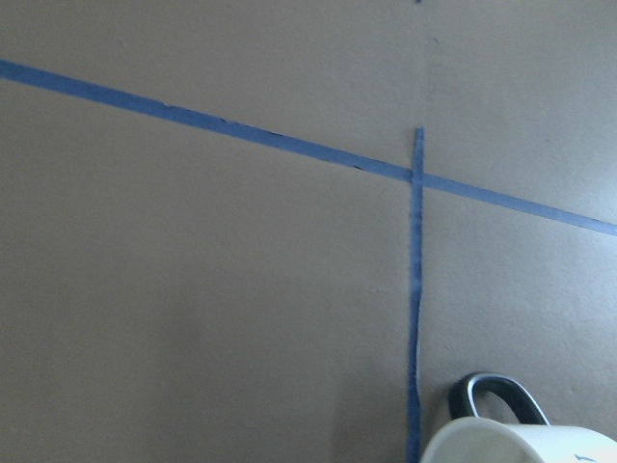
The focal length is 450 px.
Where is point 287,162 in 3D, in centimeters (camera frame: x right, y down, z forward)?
(-1.4, -4.7, 29.2)

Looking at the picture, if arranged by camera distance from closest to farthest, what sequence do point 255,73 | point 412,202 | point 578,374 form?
point 255,73, point 412,202, point 578,374

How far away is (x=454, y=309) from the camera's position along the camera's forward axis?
1.039 feet

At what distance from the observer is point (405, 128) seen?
333mm

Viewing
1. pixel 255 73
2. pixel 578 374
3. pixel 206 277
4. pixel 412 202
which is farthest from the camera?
pixel 578 374

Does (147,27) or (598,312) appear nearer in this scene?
(147,27)

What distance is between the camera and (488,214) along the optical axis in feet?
1.160

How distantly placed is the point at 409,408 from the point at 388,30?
280 mm

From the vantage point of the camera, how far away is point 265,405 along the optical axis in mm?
253

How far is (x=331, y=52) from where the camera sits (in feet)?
1.069

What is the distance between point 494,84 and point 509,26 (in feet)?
0.261

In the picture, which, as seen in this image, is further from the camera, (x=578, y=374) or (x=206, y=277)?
(x=578, y=374)

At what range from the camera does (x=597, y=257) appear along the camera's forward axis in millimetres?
418

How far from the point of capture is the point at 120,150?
0.817 feet

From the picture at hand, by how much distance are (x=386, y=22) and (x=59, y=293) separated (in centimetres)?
29.9

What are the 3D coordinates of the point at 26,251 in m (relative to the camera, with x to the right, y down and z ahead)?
(-0.139, 0.008, 0.219)

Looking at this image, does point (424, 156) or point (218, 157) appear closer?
point (218, 157)

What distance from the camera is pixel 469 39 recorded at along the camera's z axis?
1.295 feet

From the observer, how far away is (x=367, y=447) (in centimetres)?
27.6

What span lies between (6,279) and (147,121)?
0.362 ft

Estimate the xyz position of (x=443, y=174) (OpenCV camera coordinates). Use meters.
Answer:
(0.102, -0.045, 0.340)

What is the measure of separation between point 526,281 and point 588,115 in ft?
0.737

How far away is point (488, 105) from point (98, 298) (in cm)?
33.8
